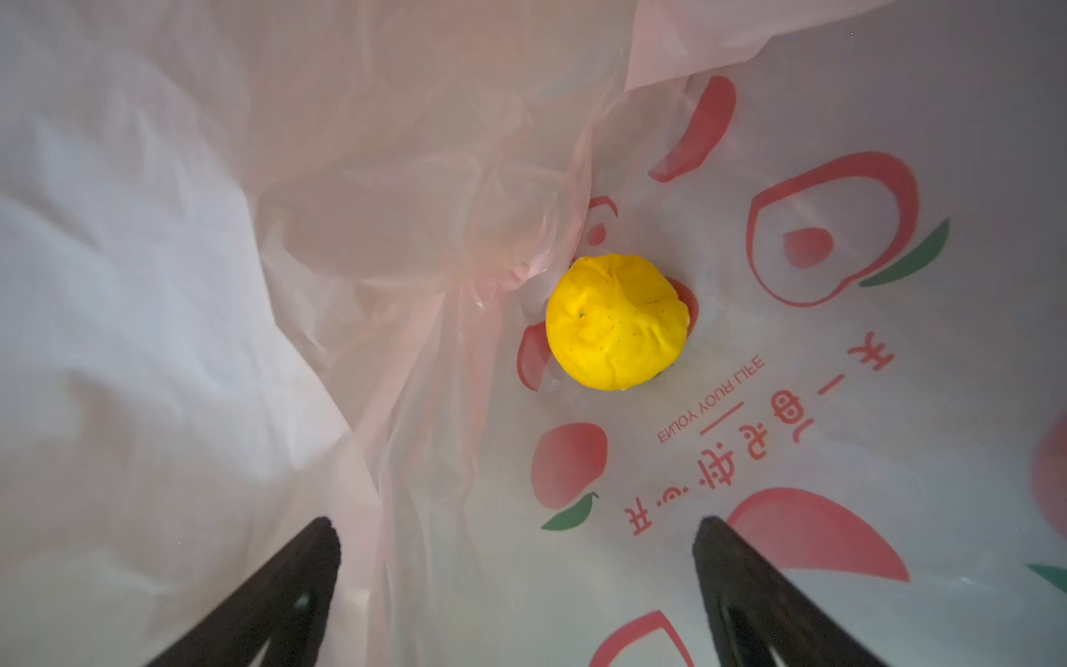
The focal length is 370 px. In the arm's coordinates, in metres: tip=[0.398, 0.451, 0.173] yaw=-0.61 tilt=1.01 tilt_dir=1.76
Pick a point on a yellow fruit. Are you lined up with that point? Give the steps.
Yellow fruit: pixel (617, 320)
Spot straight below the gripper: (736, 460)
Error right in the picture ≈ -0.024 m
Error up in the picture ≈ 0.065 m
Picture right, in the arm's axes = (cos(yaw), sin(yaw)) = (cos(-0.61), sin(-0.61)) = (0.820, -0.573)
Picture up, in the arm's axes = (-sin(yaw), cos(yaw)) = (0.573, 0.820)
Move = error right × picture right + error up × picture up = -0.024 × (0.820, -0.573) + 0.065 × (0.573, 0.820) = (0.018, 0.067) m
New position = tip + move = (0.398, 0.451) + (0.018, 0.067) = (0.416, 0.518) m
Distance to move = √(0.018² + 0.067²) = 0.069 m
Lined up (within 0.02 m)? 0.069 ≥ 0.02, so no
